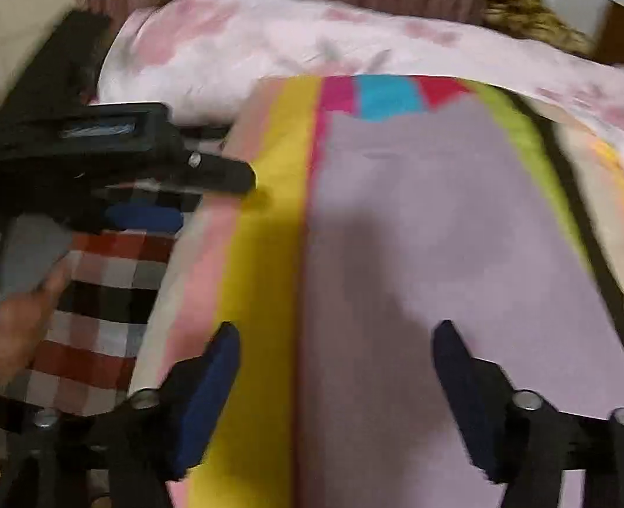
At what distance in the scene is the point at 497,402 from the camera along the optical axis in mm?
72

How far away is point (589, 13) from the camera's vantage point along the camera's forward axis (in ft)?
3.775

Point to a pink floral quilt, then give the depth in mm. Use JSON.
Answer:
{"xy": [323, 37], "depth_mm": 547}

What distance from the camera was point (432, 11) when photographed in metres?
1.522

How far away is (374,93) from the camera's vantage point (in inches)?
13.22

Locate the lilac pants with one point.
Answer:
(439, 262)

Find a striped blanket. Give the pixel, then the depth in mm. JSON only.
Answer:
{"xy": [252, 296], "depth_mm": 196}

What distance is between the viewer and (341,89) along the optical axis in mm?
347

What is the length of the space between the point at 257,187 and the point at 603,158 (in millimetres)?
384

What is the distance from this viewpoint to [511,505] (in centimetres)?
4.4

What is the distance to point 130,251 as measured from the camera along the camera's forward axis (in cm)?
37.6

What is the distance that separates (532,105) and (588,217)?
174 millimetres

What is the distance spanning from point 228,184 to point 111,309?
27.6 centimetres

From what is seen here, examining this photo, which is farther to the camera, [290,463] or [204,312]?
[204,312]

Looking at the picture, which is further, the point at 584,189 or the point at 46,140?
the point at 584,189

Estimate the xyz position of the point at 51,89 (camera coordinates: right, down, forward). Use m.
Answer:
(-0.113, -0.068, 0.113)

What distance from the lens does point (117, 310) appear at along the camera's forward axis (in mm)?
342

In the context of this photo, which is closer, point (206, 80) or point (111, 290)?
point (111, 290)

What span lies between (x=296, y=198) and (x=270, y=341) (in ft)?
0.342

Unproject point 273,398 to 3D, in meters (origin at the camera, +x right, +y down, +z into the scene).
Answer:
(-0.019, 0.068, 0.162)
